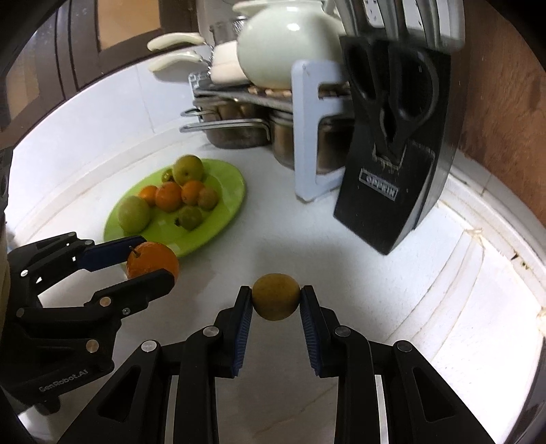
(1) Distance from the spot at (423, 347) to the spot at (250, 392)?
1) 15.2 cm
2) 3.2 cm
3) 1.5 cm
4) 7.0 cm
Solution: 1
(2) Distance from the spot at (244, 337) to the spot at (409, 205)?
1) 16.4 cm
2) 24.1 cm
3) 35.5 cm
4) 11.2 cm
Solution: 1
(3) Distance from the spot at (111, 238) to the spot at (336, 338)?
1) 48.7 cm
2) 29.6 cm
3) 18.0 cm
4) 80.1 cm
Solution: 2
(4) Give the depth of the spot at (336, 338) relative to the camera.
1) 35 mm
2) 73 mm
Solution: 2
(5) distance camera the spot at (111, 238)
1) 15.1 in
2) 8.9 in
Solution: 2
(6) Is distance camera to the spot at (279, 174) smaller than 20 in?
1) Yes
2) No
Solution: 1
